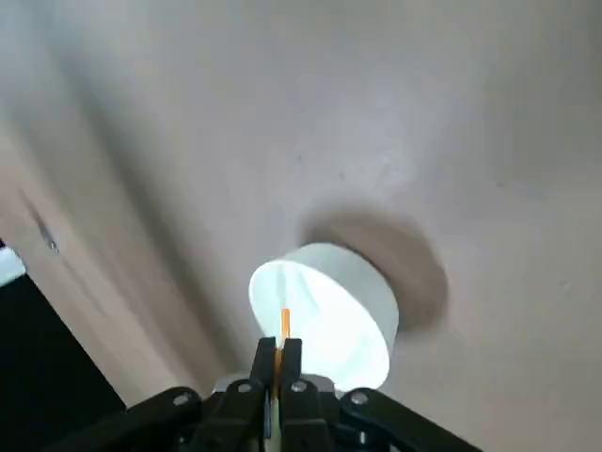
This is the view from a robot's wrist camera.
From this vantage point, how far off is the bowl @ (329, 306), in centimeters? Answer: 25.9 centimeters
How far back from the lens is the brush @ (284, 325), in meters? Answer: 0.247 meters
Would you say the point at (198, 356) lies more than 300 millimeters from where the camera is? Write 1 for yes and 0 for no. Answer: 1
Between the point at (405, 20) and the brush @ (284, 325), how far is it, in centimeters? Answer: 19.1 centimeters
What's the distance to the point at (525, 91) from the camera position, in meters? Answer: 0.159 meters
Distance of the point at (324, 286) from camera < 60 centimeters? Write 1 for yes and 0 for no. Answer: 1
